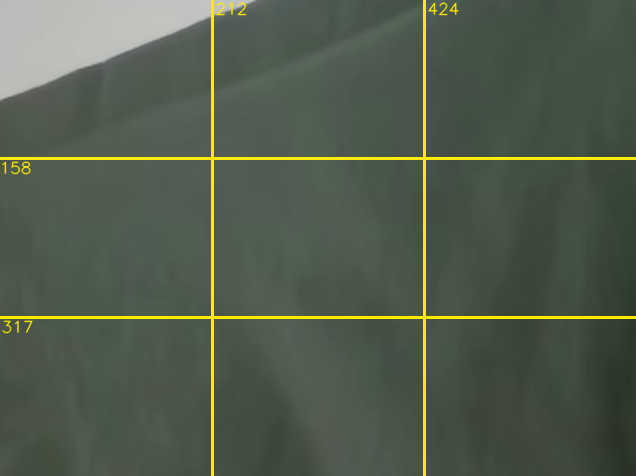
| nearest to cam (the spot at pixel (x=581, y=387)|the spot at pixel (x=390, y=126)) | the spot at pixel (x=581, y=387) |
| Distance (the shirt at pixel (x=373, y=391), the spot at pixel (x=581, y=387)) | 0.055m |
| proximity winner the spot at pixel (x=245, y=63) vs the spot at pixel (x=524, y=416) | the spot at pixel (x=524, y=416) |
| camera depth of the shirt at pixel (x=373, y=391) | 0.272m |
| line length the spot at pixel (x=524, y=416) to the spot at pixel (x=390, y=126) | 0.093m |
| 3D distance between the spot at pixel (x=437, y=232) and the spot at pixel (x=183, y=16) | 0.149m |
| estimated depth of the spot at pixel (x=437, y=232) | 0.277m |
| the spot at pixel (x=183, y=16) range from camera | 0.387m |
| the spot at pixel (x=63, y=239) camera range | 0.385m |
